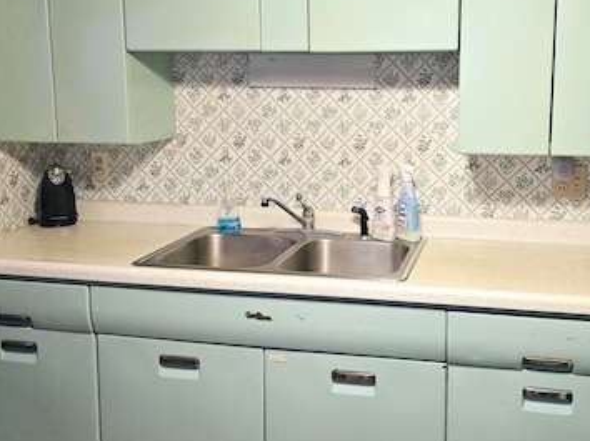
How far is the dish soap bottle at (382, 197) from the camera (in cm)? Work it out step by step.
Edge pixels: (382, 163), (382, 240)
Physical span ≈ 25.7 cm
Apparent span = 240 - 163 = 77 px
Focal length ≈ 700 px
Depth = focal length * physical span / apparent span = 700 * 25.7 / 77 = 233.6 cm
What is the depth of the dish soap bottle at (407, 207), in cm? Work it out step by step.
Edge pixels: (408, 164), (408, 242)
Physical span ≈ 25.9 cm
Apparent span = 242 - 164 = 78 px
Depth = focal length * physical span / apparent span = 700 * 25.9 / 78 = 232.4 cm
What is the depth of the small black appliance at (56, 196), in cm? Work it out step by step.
Edge pixels: (56, 164), (56, 227)
Physical span ≈ 23.1 cm
Apparent span = 227 - 164 = 63 px
Depth = focal length * physical span / apparent span = 700 * 23.1 / 63 = 256.7 cm
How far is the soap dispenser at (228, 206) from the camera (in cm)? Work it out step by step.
Edge pixels: (228, 184), (228, 233)
Physical span ≈ 17.9 cm
Apparent span = 233 - 184 = 49 px
Depth = focal length * physical span / apparent span = 700 * 17.9 / 49 = 255.7 cm
